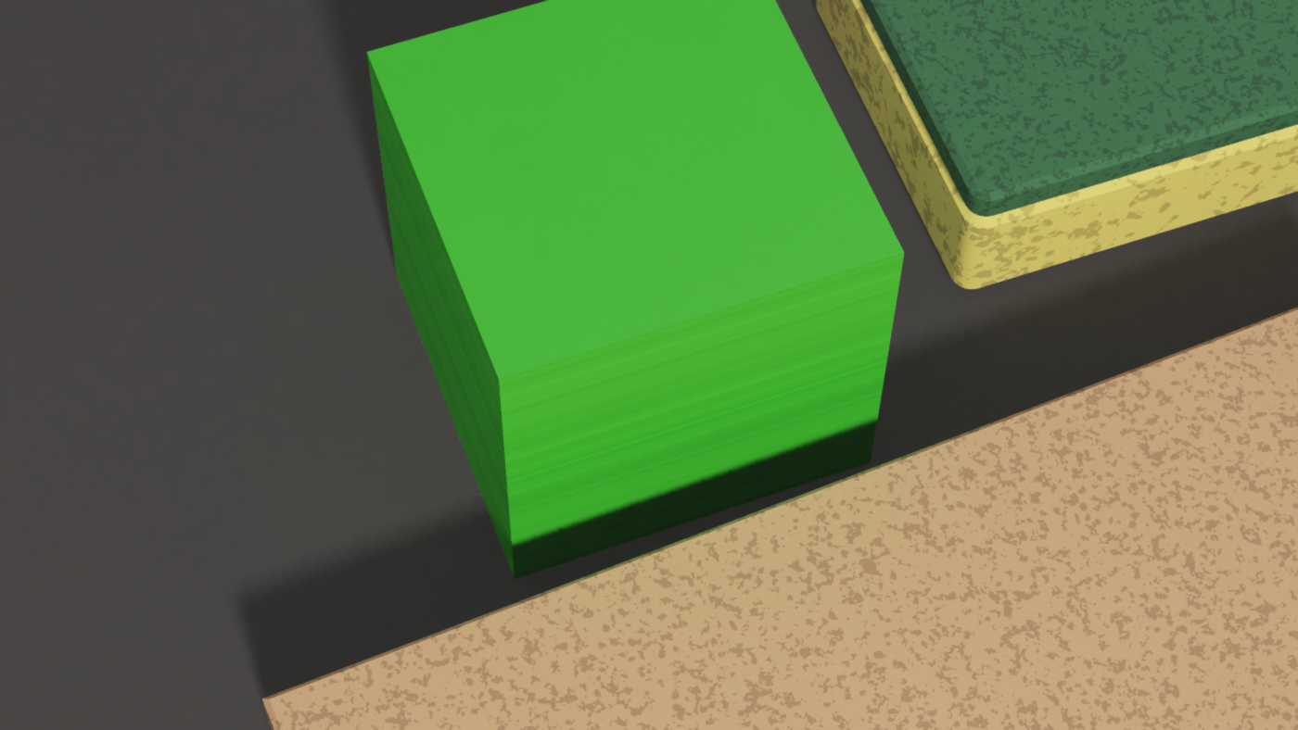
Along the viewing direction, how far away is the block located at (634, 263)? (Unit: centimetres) 34.4 cm
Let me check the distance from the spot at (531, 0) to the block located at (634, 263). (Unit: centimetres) 10.7 cm
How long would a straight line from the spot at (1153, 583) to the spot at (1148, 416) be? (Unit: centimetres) 2.6 cm
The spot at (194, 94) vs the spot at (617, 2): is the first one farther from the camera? yes
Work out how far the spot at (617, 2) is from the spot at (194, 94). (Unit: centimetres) 9.2 cm
